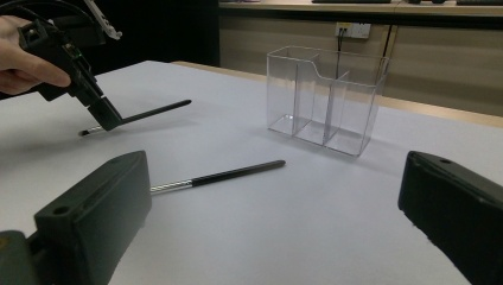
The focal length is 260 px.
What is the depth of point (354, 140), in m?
0.29
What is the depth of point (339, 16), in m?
1.02
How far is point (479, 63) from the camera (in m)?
1.15
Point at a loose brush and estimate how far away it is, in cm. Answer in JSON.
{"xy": [237, 172], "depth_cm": 27.0}
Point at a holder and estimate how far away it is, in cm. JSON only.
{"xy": [323, 99], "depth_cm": 28.6}
